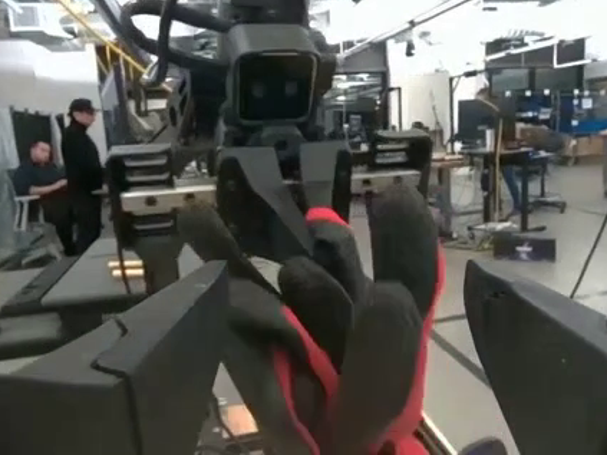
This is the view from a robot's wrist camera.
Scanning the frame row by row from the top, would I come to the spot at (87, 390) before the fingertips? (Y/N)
N.
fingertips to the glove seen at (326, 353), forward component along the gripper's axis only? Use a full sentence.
The remaining forward travel before the fingers are even with the glove seen at (326, 353) is 3.5 centimetres.
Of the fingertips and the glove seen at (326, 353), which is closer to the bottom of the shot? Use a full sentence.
The glove seen at (326, 353) is closer to the bottom edge than the fingertips.
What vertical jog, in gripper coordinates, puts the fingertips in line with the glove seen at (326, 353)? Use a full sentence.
The TCP, moving up or down in the end effector's frame to center on the glove seen at (326, 353), needs to go 5.0 centimetres down.
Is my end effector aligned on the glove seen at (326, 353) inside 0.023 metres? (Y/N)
N
